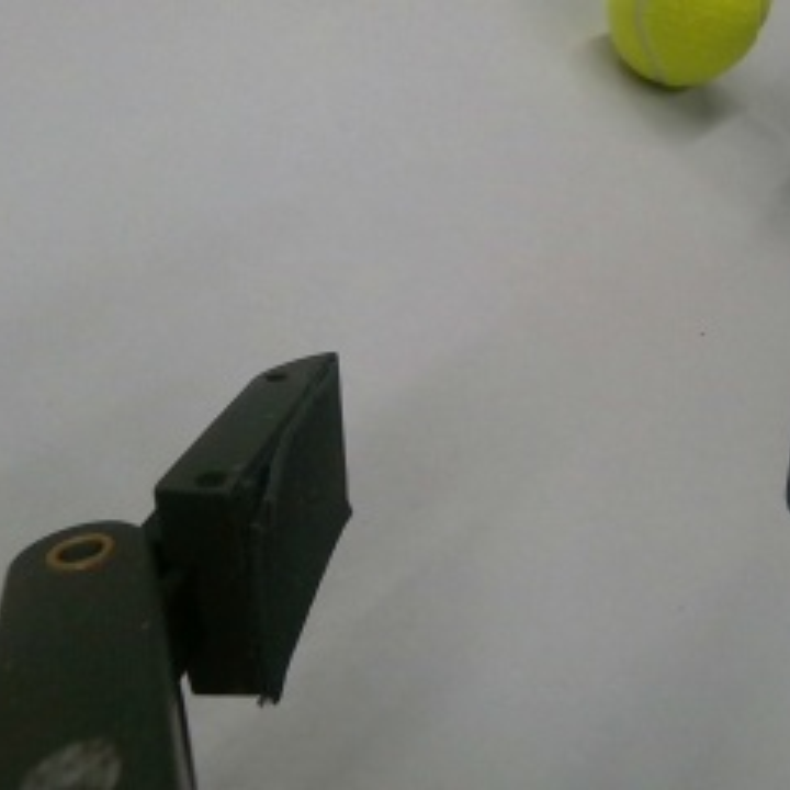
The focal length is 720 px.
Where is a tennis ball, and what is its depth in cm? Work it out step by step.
Location: (683, 41)
Edges: (617, 44), (752, 44)
Span in pixels = 752 − 617 = 135 px
Real span ≈ 5.4 cm
Distance from the camera = focal length × real span / span in pixels = 720 × 5.4 / 135 = 28.8 cm
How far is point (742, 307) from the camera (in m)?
0.26
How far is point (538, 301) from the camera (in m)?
0.23
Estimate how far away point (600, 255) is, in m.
0.25
